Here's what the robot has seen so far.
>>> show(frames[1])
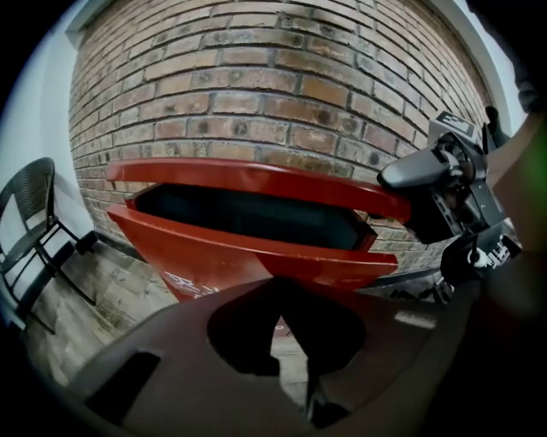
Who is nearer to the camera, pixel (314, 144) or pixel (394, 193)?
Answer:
pixel (394, 193)
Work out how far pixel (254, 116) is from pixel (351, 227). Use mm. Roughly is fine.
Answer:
291
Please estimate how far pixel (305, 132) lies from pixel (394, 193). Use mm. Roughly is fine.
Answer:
235
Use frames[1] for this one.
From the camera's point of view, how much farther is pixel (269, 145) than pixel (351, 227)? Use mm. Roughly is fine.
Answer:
114
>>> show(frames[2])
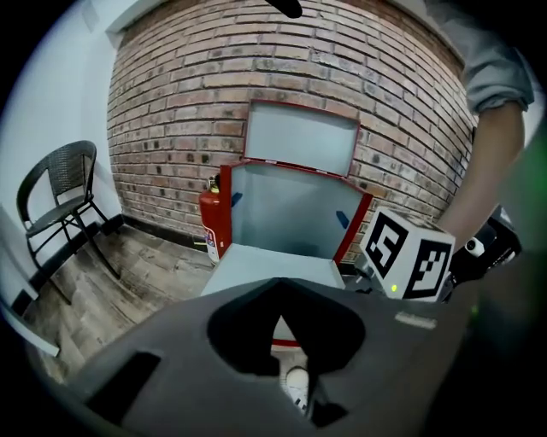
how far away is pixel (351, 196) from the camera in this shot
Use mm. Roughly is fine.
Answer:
308
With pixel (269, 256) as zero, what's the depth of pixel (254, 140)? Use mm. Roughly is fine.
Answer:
66
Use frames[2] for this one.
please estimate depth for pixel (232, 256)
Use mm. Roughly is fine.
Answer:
301
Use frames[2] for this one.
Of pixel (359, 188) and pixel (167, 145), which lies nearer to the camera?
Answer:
pixel (359, 188)
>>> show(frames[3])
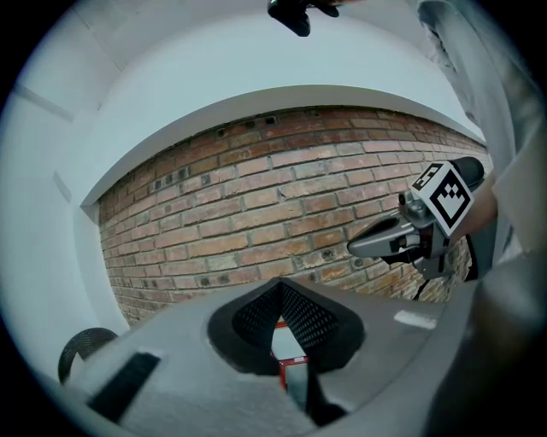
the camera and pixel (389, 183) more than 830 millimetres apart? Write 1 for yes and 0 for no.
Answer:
0
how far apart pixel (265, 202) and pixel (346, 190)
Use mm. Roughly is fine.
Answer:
278
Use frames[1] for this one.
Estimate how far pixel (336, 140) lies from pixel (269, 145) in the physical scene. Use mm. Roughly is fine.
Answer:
159
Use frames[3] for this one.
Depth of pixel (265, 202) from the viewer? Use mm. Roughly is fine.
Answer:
407
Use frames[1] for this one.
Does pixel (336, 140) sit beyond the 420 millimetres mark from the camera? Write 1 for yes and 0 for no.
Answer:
0
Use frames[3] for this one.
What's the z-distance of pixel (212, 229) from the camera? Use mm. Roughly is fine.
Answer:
407
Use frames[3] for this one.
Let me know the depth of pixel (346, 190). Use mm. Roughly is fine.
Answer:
404
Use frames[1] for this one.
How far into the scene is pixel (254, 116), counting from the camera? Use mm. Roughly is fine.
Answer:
240
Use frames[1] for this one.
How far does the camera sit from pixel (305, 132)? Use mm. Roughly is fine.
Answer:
258
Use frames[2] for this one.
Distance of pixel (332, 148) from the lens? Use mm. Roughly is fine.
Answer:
376
